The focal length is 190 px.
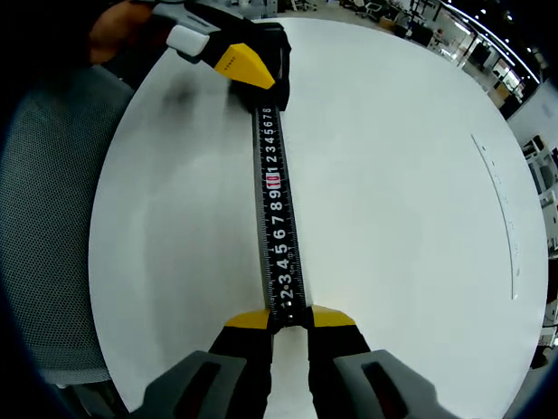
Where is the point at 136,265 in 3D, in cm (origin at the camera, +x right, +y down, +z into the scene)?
(-12.7, 4.8, 13.0)

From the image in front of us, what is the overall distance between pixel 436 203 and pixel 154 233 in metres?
0.274

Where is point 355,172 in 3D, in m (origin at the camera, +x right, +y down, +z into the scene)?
(0.068, -0.033, 0.158)

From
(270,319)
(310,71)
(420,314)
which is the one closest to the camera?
(270,319)

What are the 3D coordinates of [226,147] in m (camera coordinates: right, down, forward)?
(-0.048, -0.057, 0.166)

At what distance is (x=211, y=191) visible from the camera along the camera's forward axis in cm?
15.2

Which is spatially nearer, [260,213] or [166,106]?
[260,213]

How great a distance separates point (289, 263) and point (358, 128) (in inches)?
6.05

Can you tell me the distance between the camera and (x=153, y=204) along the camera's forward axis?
149 mm

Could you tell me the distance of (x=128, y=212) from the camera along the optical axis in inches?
5.76

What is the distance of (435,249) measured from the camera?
0.445ft

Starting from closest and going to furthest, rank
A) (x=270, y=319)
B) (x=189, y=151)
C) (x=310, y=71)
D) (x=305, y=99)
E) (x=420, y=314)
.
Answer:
(x=270, y=319) → (x=420, y=314) → (x=189, y=151) → (x=305, y=99) → (x=310, y=71)

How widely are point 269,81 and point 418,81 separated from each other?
32.8 cm

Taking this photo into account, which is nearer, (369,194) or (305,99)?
(369,194)

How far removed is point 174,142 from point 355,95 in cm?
21.7

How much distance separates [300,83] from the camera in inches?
7.80

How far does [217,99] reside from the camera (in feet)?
0.623

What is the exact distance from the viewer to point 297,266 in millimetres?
116

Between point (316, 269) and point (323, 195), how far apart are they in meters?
0.058

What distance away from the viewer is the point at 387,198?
5.94 inches

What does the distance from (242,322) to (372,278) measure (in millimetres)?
102

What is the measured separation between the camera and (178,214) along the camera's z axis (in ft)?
0.477
